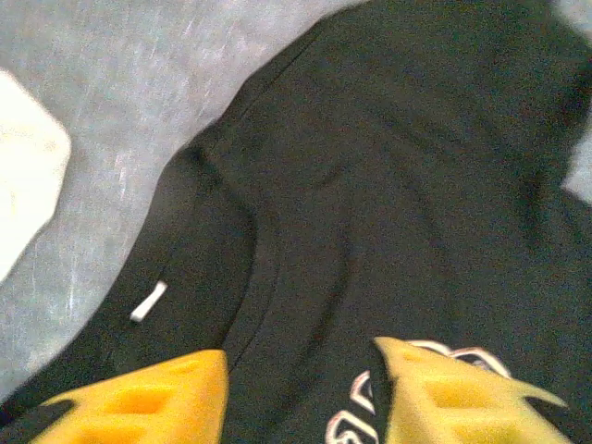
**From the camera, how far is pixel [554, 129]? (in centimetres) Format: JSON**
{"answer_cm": 26.3}

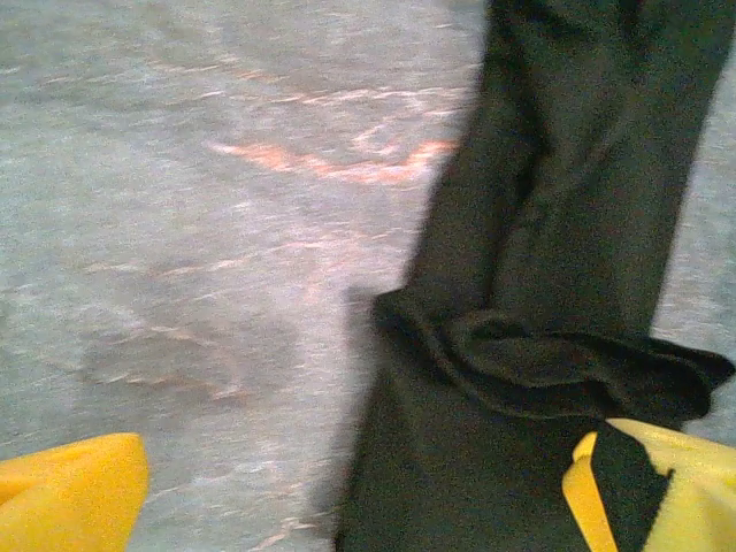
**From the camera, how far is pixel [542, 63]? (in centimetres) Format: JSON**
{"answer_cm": 23.0}

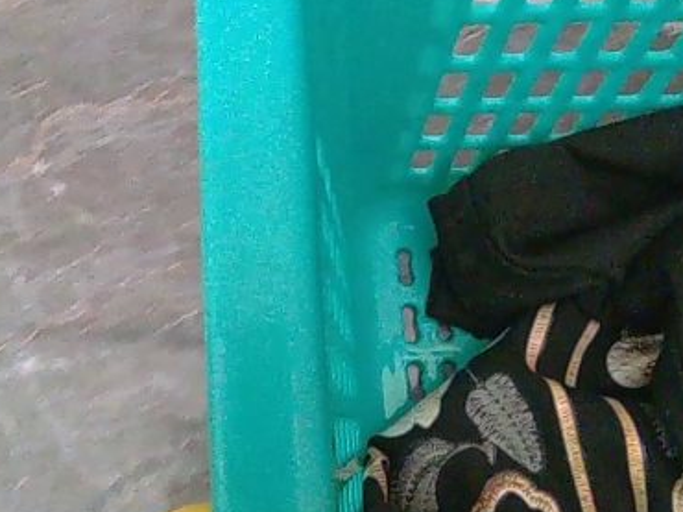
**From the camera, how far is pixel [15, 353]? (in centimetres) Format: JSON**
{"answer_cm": 17.5}

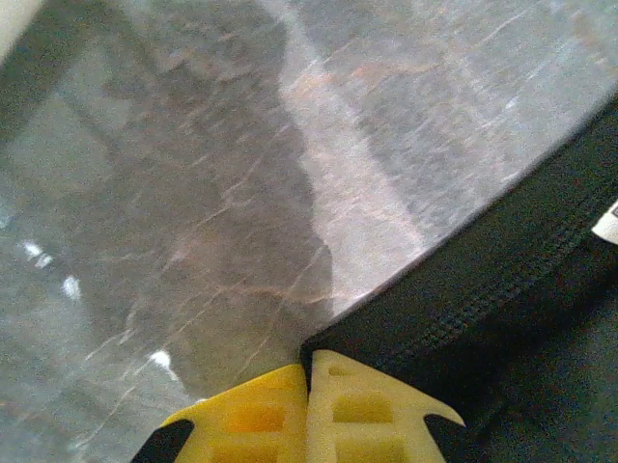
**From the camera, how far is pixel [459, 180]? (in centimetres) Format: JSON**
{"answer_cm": 8.5}

